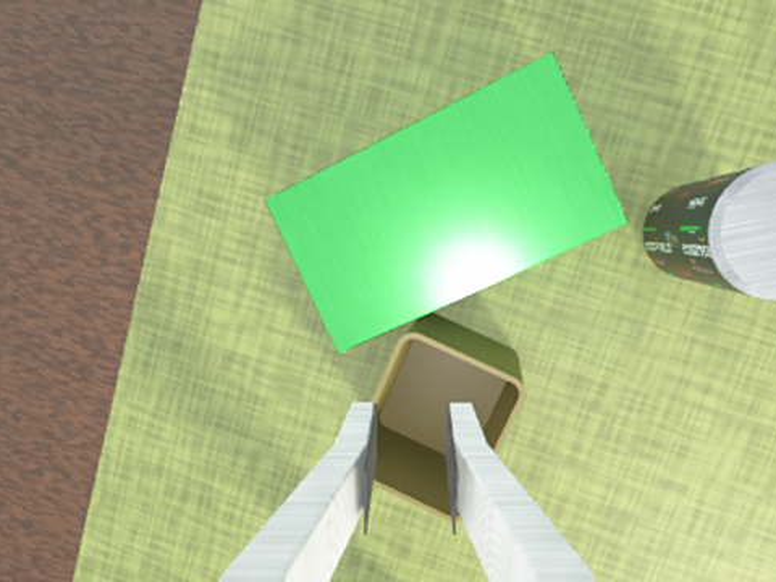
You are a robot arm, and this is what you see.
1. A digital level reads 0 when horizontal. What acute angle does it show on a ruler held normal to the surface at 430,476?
0 degrees.
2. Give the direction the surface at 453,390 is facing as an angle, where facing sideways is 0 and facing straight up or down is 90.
90 degrees.
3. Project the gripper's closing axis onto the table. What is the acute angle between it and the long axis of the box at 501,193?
26 degrees.
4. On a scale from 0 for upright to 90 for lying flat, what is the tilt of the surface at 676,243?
0 degrees.
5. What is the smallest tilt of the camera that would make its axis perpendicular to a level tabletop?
14 degrees.
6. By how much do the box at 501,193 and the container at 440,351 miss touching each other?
0.4 centimetres.
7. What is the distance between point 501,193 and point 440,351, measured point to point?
13.5 centimetres.
